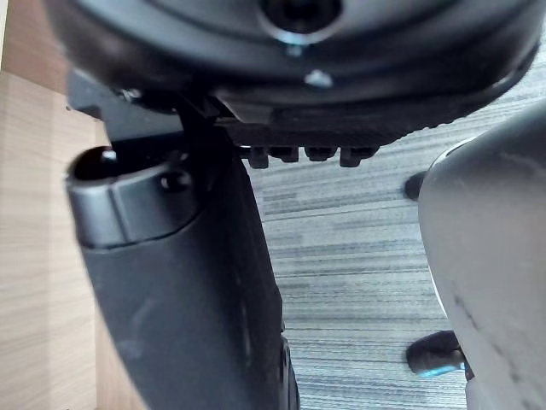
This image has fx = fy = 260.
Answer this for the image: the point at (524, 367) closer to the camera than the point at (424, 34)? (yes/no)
no

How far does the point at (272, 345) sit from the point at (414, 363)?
Around 60.5 centimetres.

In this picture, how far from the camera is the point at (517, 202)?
Somewhere near 9.3 centimetres.

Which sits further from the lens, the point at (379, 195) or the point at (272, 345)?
The point at (379, 195) is the more distant one.

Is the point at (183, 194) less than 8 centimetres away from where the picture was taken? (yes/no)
yes

